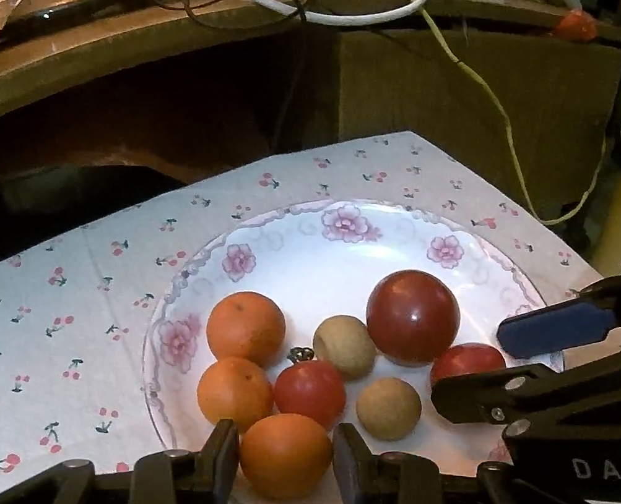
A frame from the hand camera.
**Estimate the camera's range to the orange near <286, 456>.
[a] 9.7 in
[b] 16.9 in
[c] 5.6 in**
[c] 5.6 in

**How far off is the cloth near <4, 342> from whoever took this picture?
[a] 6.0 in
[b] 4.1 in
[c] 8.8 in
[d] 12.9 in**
[c] 8.8 in

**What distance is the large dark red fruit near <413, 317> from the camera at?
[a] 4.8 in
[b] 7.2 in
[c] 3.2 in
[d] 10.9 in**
[b] 7.2 in

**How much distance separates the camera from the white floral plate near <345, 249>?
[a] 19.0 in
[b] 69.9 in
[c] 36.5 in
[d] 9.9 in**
[d] 9.9 in

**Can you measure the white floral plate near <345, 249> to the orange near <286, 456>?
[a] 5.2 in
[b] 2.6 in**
[a] 5.2 in

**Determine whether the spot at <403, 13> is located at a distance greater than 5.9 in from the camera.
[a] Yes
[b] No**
[a] Yes

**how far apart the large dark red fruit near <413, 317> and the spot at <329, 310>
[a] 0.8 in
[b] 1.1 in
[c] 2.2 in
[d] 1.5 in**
[c] 2.2 in

